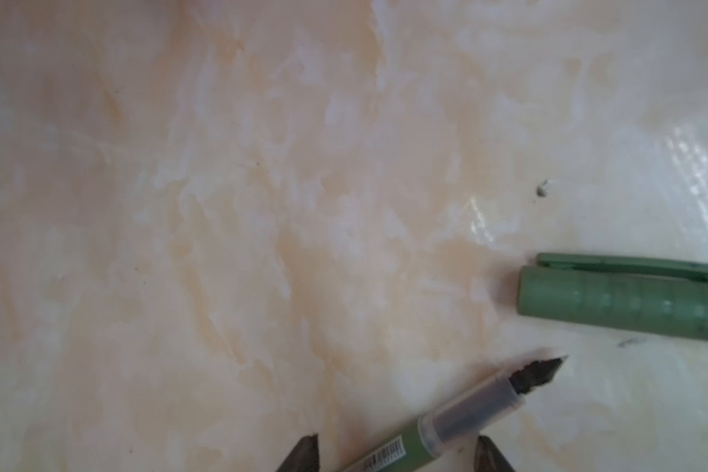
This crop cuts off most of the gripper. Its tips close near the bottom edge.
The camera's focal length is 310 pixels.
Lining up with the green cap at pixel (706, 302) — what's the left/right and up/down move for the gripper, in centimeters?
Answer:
right: 7.1 / up: 5.0
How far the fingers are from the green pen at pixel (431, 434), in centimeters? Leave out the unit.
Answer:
1.3
